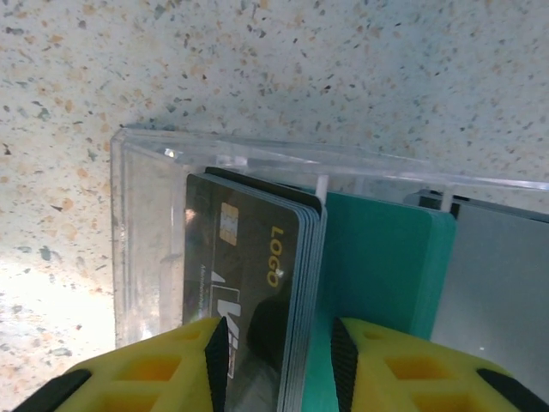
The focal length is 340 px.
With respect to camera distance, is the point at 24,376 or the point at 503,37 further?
the point at 503,37

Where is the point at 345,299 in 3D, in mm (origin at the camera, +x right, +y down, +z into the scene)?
(19, 25, 91)

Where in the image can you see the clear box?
(141, 215)

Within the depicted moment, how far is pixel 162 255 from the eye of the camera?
12.3 cm

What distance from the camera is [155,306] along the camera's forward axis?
0.419ft

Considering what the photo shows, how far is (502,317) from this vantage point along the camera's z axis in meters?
0.095

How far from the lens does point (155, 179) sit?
0.116 m

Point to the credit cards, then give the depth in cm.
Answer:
(250, 249), 8.7 cm

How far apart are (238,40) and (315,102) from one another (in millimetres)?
35

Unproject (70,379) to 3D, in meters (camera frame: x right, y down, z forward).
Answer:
(-0.037, 0.031, 0.060)

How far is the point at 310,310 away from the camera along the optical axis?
8.1 cm

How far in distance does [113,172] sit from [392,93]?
11.0cm

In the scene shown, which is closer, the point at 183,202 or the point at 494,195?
the point at 183,202

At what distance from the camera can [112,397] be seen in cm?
5.8

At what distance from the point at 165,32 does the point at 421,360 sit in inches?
4.51

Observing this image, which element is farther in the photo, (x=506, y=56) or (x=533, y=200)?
(x=533, y=200)

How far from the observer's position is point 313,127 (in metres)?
0.129

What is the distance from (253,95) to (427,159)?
0.084 meters

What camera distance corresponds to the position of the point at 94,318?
0.121m
